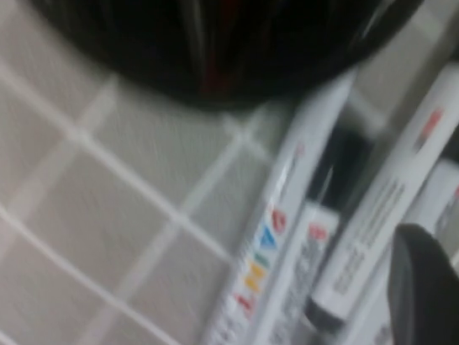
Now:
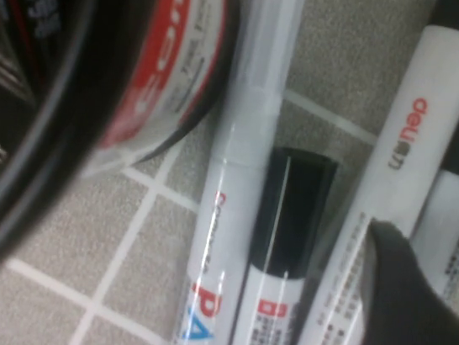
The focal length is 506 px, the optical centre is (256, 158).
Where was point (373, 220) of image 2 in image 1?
[395, 182]
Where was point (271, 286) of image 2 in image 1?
[318, 218]
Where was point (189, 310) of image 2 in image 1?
[263, 224]
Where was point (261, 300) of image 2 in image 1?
[311, 226]
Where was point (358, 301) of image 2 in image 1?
[377, 237]
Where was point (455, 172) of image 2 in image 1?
[449, 159]
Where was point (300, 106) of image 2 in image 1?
[354, 102]
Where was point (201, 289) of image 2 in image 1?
[274, 211]
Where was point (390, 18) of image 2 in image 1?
[421, 55]
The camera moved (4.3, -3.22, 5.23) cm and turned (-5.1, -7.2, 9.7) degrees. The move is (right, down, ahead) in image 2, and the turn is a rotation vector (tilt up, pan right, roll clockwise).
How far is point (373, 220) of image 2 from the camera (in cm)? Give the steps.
Match in image 1: (395, 182)
Lens distortion: small
Corrected for the turn = (395, 182) rotated by (5.1, 7.2, -9.7) degrees = (465, 107)
Shift in y = 107 - 220 = -113 px
Pixels from centre = 107 - 158 = -51 px
Depth = (focal length × move down - pixels from centre × move ahead) / shift = (506 × (-3.22) - (-51) × 5.23) / (-113) = (-1629.32 - (-266.73)) / (-113) = -1362.59 / (-113) = 12.1 cm
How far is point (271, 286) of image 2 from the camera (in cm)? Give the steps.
Match in image 1: (318, 218)
Lens distortion: small
Corrected for the turn = (318, 218) rotated by (5.1, 7.2, -9.7) degrees = (389, 157)
Shift in y = 157 - 286 = -129 px
Pixels from centre = 157 - 158 = -1 px
Depth = (focal length × move down - pixels from centre × move ahead) / shift = (506 × (-3.22) - (-1) × 5.23) / (-129) = (-1629.32 - (-5.23)) / (-129) = -1624.09 / (-129) = 12.6 cm
